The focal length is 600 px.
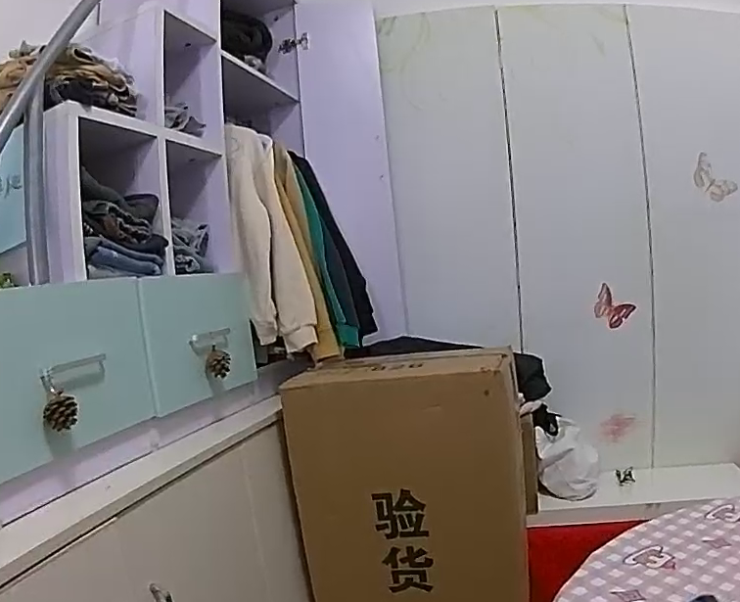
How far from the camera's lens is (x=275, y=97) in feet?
5.614

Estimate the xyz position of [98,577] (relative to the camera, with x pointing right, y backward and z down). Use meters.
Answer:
(-0.341, -0.625, 0.314)

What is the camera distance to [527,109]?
1701 mm

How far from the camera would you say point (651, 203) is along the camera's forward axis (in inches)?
63.59

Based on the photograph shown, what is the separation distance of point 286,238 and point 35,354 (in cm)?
70.4

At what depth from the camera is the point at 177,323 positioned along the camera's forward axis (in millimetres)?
1043

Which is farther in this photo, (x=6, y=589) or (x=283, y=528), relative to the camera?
(x=283, y=528)

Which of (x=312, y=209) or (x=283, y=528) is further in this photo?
(x=312, y=209)

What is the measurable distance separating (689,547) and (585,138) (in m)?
1.411

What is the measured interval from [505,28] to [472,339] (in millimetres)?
978

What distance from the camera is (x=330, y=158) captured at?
176.3 centimetres

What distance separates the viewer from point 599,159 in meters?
1.652

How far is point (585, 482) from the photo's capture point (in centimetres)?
145.7

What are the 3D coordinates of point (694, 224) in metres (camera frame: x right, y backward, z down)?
(0.930, -1.582, -0.265)

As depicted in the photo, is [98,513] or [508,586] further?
[508,586]

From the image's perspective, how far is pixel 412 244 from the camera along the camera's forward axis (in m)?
1.792

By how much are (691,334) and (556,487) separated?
0.621m
